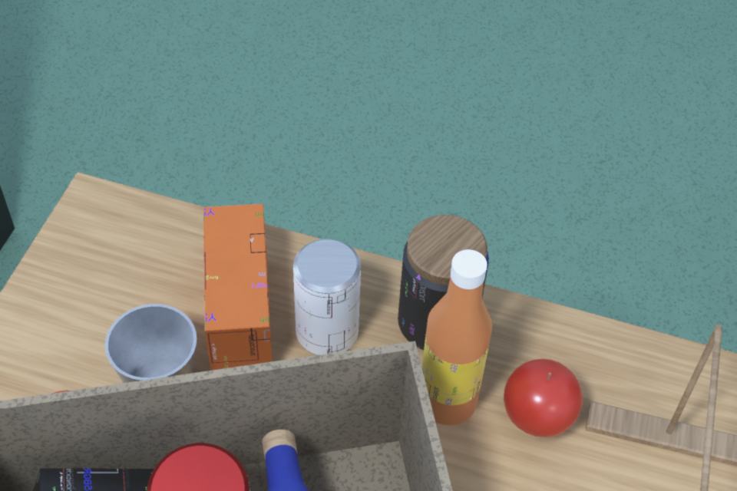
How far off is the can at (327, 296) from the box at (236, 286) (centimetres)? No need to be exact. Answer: 10 cm.
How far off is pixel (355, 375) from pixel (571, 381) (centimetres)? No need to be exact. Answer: 23 cm.
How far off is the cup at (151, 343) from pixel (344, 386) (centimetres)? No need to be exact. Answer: 24 cm.
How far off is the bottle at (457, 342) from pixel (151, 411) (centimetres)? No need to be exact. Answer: 28 cm.
